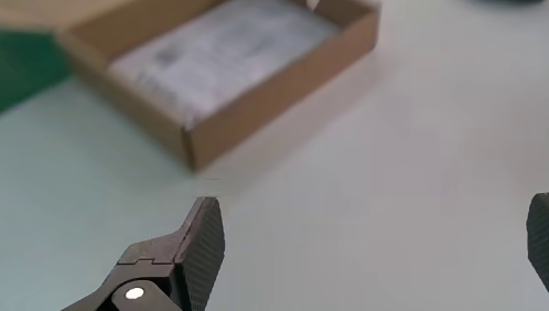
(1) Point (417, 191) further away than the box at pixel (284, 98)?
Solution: No.
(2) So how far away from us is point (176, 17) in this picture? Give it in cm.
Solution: 58 cm.
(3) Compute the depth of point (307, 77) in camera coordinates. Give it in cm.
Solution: 48 cm.
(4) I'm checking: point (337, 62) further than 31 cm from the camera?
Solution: Yes.
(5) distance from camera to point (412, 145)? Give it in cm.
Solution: 45 cm.
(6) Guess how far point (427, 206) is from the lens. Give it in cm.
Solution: 39 cm.
